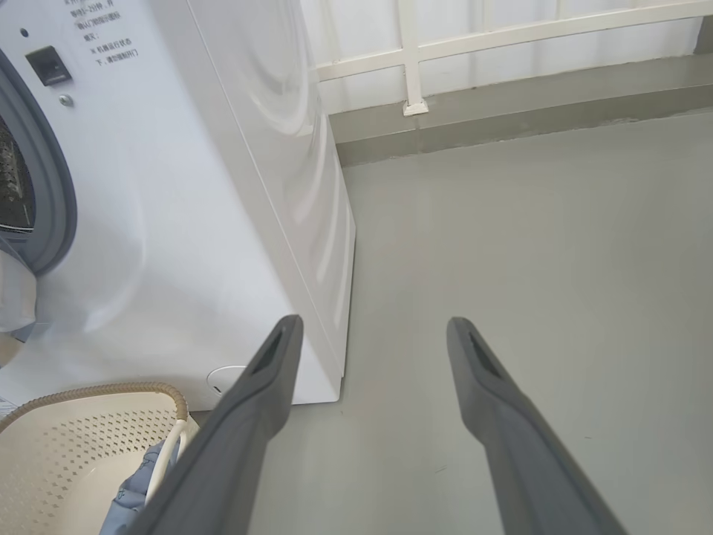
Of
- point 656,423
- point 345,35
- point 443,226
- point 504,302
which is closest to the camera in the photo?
point 656,423

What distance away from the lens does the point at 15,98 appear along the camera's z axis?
0.738 ft

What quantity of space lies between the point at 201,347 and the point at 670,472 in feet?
1.512

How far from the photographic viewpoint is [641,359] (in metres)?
0.394

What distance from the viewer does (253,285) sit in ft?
0.983

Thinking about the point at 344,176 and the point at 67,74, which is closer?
the point at 67,74

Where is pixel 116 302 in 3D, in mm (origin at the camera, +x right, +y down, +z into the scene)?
(-218, 32, 332)

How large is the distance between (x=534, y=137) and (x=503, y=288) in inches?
15.63

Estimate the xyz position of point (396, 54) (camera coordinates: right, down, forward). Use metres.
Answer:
(0.085, -0.442, 0.750)

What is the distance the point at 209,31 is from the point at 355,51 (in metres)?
0.647

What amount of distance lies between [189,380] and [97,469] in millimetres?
228

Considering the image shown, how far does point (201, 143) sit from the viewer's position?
21.5 centimetres

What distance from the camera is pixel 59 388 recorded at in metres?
0.461

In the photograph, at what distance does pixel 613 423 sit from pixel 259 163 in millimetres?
415

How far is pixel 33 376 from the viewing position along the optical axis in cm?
43.9

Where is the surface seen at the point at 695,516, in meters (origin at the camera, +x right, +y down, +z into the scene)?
(0.291, 0.214, 0.291)

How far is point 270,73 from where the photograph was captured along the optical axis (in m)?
0.310

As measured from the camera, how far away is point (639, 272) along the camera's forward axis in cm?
46.6

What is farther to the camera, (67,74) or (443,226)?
(443,226)

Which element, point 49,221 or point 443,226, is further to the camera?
point 443,226

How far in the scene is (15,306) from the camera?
0.305 m

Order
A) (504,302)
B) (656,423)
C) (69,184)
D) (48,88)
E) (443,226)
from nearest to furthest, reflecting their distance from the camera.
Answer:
(48,88)
(69,184)
(656,423)
(504,302)
(443,226)

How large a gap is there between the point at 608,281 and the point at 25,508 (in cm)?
75.9
